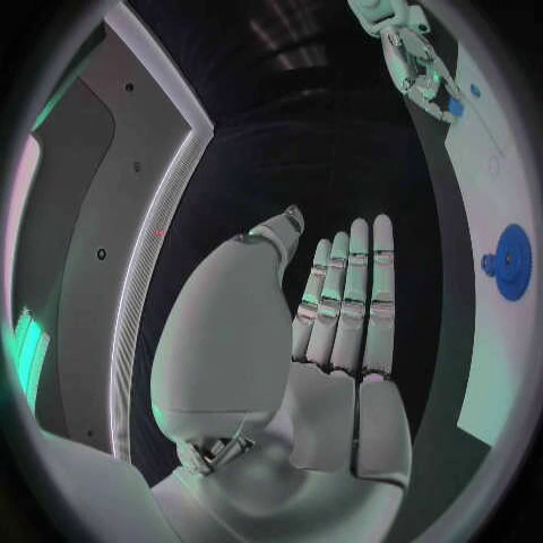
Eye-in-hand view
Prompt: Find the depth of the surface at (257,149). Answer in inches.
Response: roughly 36.6 inches

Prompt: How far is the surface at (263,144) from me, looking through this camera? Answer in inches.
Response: roughly 36.4 inches

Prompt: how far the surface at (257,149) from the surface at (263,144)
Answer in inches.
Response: roughly 2.0 inches

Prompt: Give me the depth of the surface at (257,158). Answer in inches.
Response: roughly 35.5 inches

